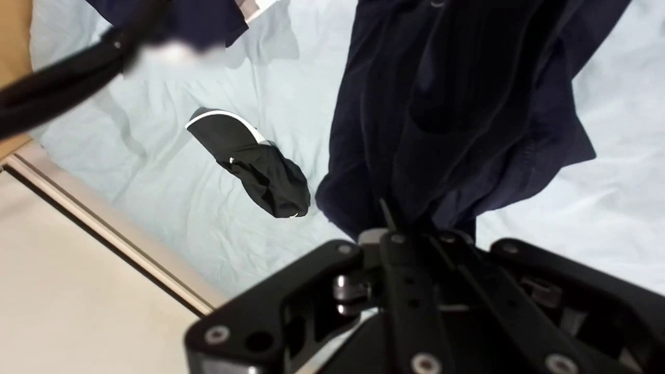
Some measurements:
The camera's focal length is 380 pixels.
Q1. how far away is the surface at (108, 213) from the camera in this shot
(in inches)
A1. The depth is 60.3 inches.

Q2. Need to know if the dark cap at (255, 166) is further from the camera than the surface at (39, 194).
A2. no

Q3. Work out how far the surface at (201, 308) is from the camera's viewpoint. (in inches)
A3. About 67.8 inches.

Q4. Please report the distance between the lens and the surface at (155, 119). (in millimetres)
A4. The surface at (155, 119) sits about 779 millimetres away.

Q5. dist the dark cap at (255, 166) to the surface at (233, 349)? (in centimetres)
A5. approx 65.3 centimetres

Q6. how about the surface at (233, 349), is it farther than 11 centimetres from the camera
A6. no

